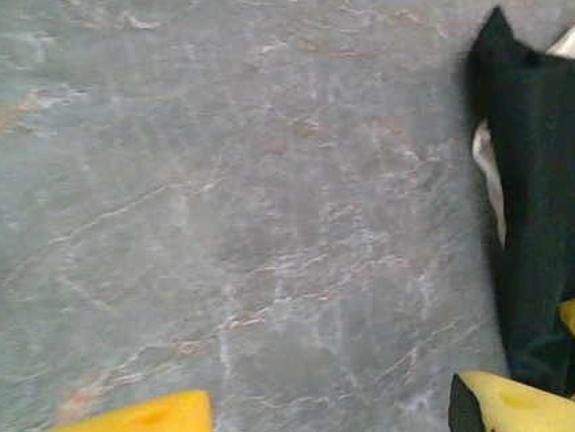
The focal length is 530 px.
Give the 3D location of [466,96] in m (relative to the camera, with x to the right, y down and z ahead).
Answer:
(0.125, -0.083, 0.361)

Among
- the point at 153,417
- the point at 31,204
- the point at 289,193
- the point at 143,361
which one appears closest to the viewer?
the point at 153,417

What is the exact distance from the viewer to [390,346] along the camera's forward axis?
11.89 inches

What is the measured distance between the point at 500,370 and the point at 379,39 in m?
0.255

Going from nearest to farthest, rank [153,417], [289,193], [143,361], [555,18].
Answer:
1. [153,417]
2. [143,361]
3. [289,193]
4. [555,18]

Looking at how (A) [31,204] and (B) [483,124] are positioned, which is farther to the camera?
(B) [483,124]

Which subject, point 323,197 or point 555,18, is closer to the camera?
point 323,197

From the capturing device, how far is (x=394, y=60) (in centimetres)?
30.7

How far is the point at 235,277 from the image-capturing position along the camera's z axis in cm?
23.2

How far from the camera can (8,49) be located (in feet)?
0.575

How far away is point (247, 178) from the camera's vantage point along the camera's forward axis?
0.777ft

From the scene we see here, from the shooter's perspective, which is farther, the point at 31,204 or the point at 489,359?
the point at 489,359

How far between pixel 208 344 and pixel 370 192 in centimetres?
12.4

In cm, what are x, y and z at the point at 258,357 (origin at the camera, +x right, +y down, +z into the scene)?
(-1.3, 6.3, 24.0)

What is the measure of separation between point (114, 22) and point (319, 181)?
11.8 cm

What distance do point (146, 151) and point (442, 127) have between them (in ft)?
0.679

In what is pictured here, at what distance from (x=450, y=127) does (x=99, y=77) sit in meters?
0.233

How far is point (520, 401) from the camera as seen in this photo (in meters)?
0.078

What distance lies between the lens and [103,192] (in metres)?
0.195

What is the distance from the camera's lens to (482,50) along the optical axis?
360 millimetres

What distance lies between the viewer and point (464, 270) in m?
0.356

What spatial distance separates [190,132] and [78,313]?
0.081m

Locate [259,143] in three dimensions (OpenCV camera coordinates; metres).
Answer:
(-0.012, -0.033, 0.242)
